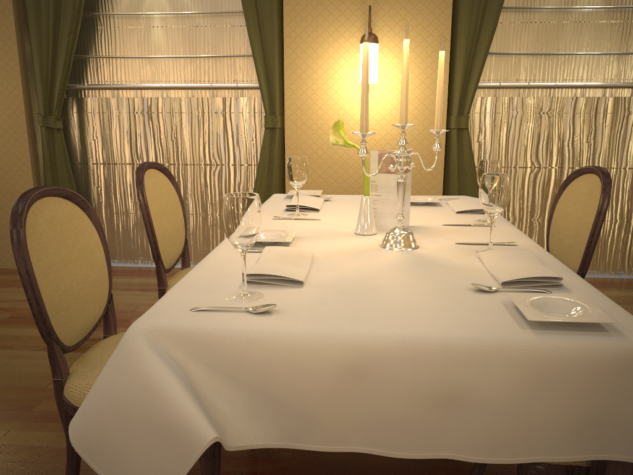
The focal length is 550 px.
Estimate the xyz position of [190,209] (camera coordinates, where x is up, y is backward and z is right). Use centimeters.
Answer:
(21, -410, -95)

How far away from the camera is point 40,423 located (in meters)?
2.08

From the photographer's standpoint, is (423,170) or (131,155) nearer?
(423,170)

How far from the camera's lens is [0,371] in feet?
8.20

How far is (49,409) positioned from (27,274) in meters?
1.08

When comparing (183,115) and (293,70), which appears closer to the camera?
(293,70)

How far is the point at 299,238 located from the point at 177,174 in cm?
253

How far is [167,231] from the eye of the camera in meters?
2.26

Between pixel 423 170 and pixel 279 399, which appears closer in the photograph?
pixel 279 399

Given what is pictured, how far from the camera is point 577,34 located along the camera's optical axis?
367 cm

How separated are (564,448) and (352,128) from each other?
2.90 meters

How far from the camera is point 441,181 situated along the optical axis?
373 cm

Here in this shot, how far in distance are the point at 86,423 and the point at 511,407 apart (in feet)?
2.66

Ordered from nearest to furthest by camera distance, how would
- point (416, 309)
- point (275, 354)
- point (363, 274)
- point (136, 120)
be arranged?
point (275, 354) → point (416, 309) → point (363, 274) → point (136, 120)

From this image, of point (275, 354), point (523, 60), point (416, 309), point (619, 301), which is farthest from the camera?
point (523, 60)

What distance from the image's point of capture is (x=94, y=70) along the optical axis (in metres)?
3.98

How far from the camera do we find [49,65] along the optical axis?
12.4 feet

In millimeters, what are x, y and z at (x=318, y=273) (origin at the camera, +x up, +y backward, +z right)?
(-92, -1389, 5)

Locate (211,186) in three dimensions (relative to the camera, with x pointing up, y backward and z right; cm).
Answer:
(38, -405, -78)

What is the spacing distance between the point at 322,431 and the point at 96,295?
0.92 m

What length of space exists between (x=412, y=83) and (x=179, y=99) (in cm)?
164

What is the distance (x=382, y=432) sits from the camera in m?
1.04

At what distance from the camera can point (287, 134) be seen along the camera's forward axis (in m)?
3.74
